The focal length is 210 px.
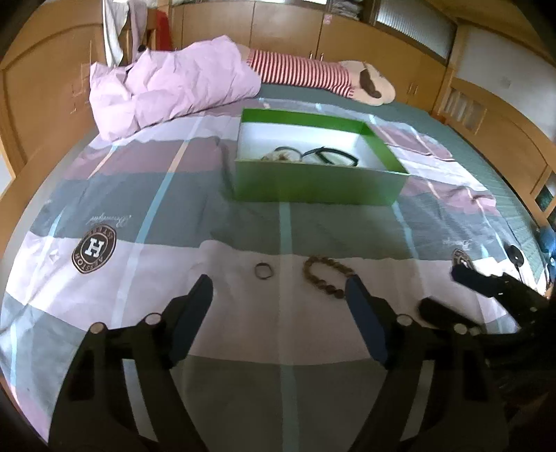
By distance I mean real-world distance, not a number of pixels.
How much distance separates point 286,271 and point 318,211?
11.5 centimetres

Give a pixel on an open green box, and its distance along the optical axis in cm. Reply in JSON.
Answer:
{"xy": [316, 185], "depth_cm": 29.6}

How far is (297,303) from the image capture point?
217mm

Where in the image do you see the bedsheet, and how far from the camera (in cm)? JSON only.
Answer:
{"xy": [104, 194], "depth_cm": 27.9}

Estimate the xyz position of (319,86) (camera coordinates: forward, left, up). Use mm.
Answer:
(875, -202, 650)

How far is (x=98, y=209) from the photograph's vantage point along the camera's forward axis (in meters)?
0.256

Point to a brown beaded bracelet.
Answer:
(325, 276)

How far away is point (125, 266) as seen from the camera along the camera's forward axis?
0.686 ft

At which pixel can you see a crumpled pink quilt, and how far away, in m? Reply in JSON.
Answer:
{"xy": [166, 90], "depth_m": 0.430}

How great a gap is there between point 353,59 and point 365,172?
1183mm

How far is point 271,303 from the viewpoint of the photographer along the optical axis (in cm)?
21.4

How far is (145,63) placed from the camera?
0.392 m

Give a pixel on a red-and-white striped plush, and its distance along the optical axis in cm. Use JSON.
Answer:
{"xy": [302, 71], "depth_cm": 82.5}

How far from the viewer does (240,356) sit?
171 mm

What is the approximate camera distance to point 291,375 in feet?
0.537

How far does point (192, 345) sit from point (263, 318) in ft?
0.257

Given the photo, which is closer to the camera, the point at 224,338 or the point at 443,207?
the point at 224,338

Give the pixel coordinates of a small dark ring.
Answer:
(262, 270)

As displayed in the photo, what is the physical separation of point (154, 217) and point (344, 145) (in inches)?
16.56

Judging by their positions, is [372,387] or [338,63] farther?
[338,63]

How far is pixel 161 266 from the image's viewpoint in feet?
0.726

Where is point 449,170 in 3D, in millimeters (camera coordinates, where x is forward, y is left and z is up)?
(528, -573, 169)
